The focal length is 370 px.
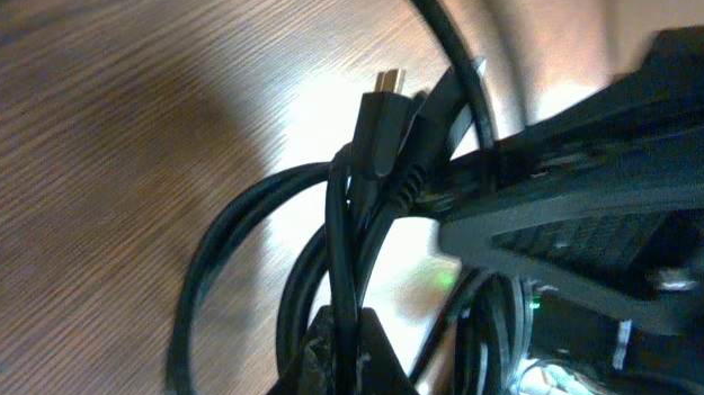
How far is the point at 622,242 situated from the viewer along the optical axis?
94 mm

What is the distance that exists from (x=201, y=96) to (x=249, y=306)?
3.56 inches

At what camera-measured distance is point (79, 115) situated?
114 millimetres

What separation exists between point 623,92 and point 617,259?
4.8cm

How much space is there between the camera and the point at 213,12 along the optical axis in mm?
141

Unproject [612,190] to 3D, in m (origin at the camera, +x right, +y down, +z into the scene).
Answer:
(0.060, -0.002, 0.083)

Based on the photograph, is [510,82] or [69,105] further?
[510,82]

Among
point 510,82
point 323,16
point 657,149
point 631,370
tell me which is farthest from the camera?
point 510,82

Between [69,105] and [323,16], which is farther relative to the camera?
[323,16]

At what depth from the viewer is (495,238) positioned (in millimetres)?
101

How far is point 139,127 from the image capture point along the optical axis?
126 mm

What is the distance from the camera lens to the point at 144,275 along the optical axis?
5.14 inches

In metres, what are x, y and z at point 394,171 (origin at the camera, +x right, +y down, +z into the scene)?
(0.012, -0.007, 0.099)

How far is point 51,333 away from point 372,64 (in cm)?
18.1

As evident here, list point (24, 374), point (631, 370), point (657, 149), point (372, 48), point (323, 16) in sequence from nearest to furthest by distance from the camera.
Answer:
point (657, 149), point (24, 374), point (323, 16), point (372, 48), point (631, 370)

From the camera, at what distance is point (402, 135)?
9.7 cm

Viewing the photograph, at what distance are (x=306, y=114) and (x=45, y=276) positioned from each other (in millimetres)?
116

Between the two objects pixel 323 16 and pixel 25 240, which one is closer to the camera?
pixel 25 240

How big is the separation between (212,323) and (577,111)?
0.152 meters

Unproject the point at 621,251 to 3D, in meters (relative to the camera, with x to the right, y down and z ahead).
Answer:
(0.072, 0.014, 0.097)

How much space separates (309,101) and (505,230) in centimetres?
11.3

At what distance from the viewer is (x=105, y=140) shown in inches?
4.70

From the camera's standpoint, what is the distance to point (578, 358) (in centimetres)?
28.6
